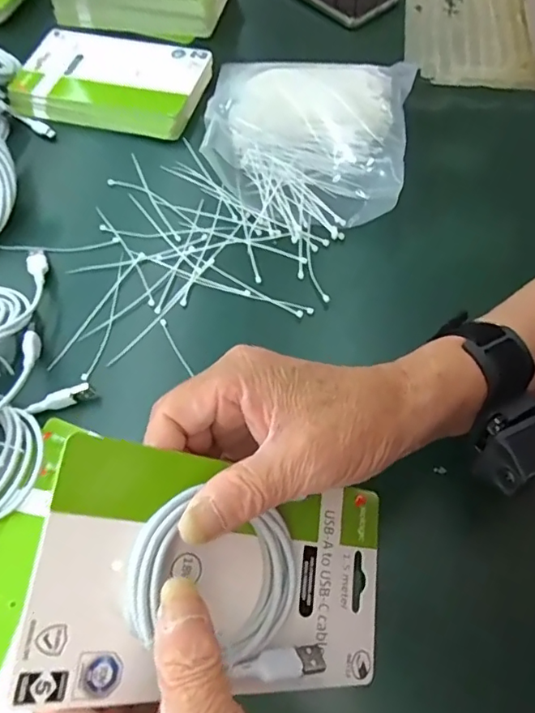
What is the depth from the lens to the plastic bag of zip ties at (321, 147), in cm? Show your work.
Edge pixels: (200, 145), (405, 145)
True span across the line of sight: about 18.3 cm
Apparent span = 405 - 200 = 205 px
Focal length: about 530 px
Distance = focal length * true span / apparent span = 530 * 18.3 / 205 = 47.3 cm
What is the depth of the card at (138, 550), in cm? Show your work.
Edge pixels: (31, 576), (376, 576)
True span across the line of sight: about 16.1 cm
Apparent span = 376 - 31 = 345 px
Distance = focal length * true span / apparent span = 530 * 16.1 / 345 = 24.7 cm
